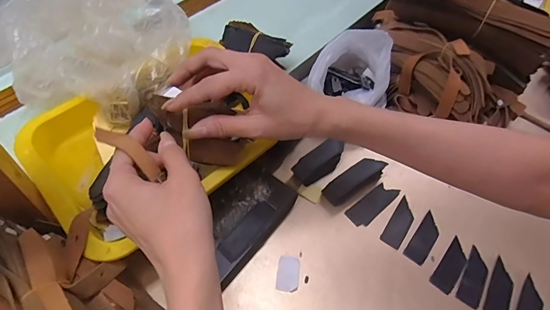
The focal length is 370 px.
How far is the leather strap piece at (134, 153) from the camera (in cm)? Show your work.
Opposite edges: (95, 128), (161, 180)
Real size ≈ 6.5 cm
Apparent size = √((161 - 95)² + (180 - 128)²) = 84 px
Depth = focal length · real size / apparent size = 370 · 6.5 / 84 = 28.6 cm
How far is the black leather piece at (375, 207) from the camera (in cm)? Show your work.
Opposite edges: (357, 226), (395, 189)
Real size ≈ 6.4 cm
Apparent size = √((395 - 357)² + (226 - 189)²) = 53 px
Depth = focal length · real size / apparent size = 370 · 6.4 / 53 = 44.7 cm
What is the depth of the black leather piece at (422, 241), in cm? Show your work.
Opposite edges: (430, 211), (404, 255)
Real size ≈ 5.7 cm
Apparent size = √((430 - 404)² + (255 - 211)²) = 51 px
Depth = focal length · real size / apparent size = 370 · 5.7 / 51 = 41.4 cm
